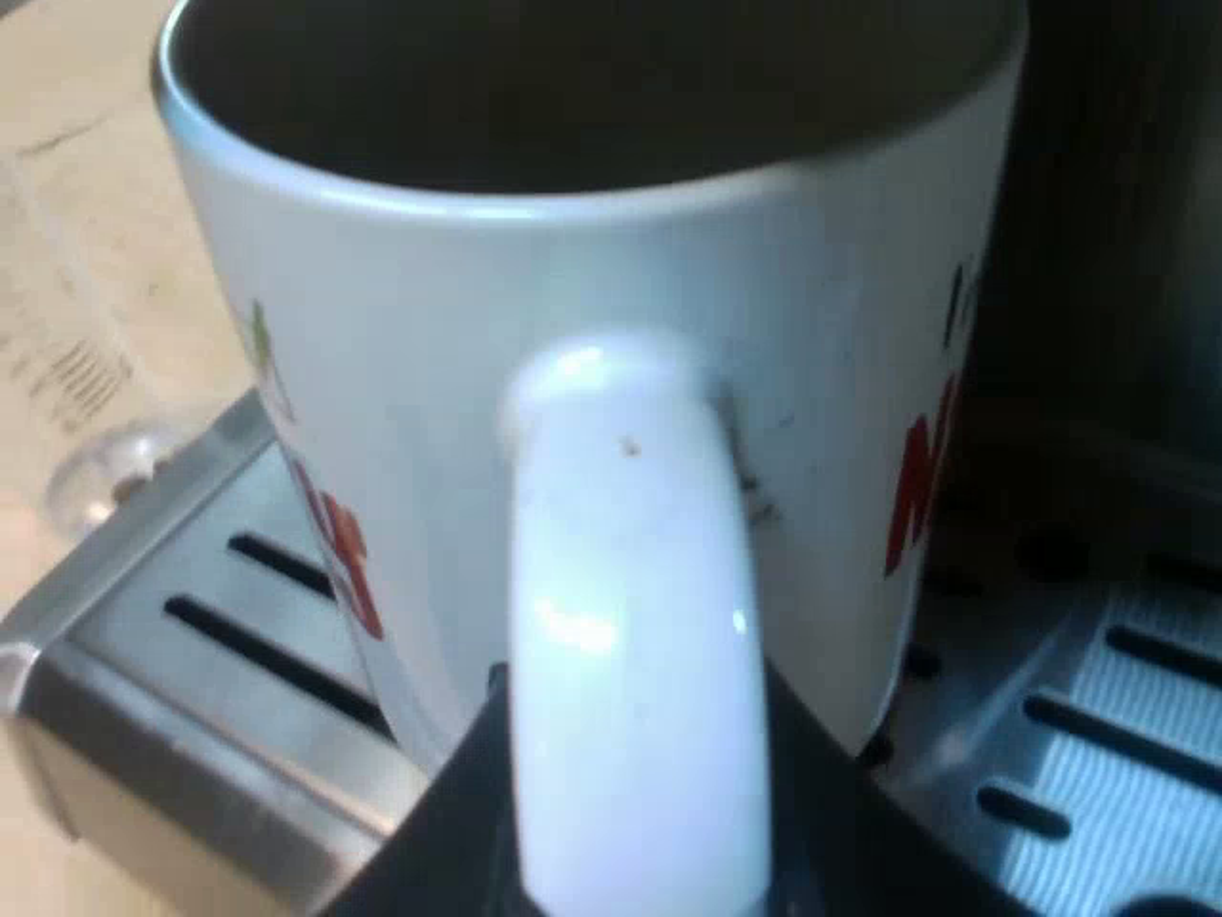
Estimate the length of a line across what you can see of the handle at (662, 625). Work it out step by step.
Real span ≈ 1.6 cm
Endpoints: (511, 631), (754, 622)
Apparent span = √((754 - 511)² + (631 - 622)²) = 243 px
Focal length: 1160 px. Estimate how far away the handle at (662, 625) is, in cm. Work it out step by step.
Distance from the camera = focal length · real span / apparent span = 1160 · 1.6 / 243 = 7.6 cm
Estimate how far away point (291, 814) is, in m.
0.174
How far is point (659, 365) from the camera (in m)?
0.095
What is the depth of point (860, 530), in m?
0.125
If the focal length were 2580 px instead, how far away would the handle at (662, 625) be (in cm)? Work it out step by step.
Distance from the camera = focal length · real span / apparent span = 2580 · 1.6 / 243 = 17.0 cm
